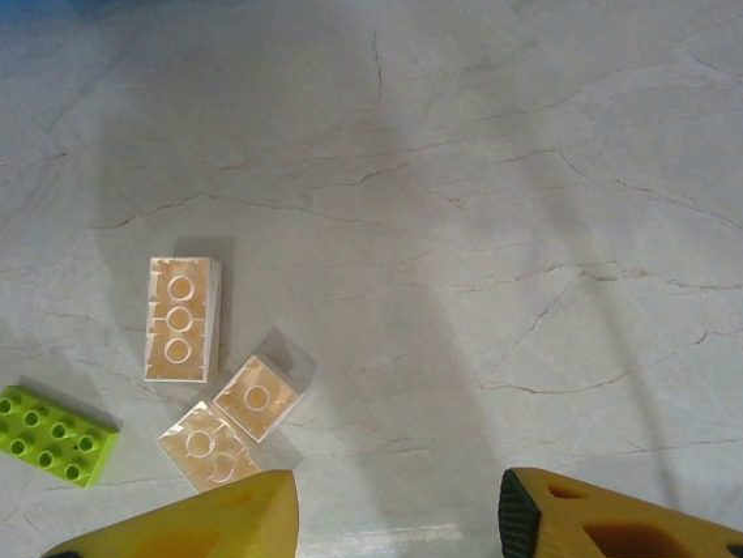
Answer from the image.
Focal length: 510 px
[request] If the green lego at pixel (50, 437) were shoved straight toward the beige legos, which way would it slide in the camera's view, right or left?
[reply] Right.
[request] In this frame rotated by 180 degrees, is the green lego at pixel (50, 437) to the left or right of the beige legos?
[reply] Right.
